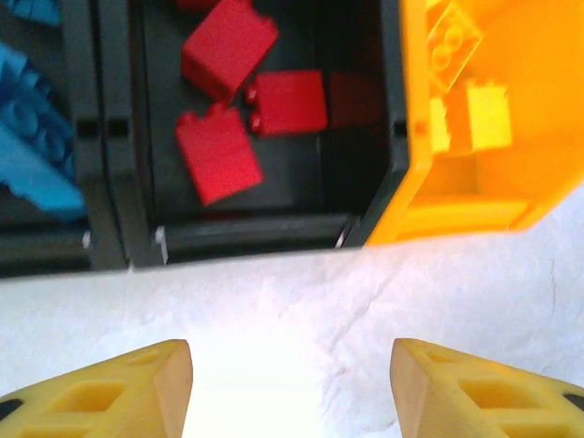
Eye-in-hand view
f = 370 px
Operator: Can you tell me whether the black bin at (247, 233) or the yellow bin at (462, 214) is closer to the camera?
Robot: black bin
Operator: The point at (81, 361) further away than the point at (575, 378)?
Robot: No
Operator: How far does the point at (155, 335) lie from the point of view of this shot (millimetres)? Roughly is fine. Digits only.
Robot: 205
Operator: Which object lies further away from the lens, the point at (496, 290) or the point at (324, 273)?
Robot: point at (496, 290)
